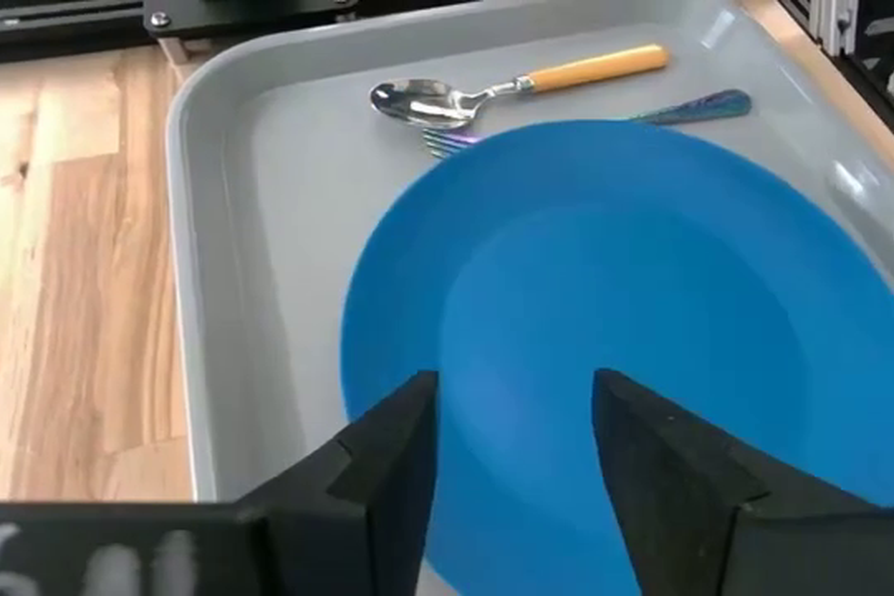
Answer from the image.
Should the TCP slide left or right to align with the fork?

right

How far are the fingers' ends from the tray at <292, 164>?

23 centimetres

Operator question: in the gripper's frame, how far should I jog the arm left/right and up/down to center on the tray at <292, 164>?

left by 11 centimetres, up by 3 centimetres

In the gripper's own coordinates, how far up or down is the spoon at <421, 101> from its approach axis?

up by 6 centimetres

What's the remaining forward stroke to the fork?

25 centimetres

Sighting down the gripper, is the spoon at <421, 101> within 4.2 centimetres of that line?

no

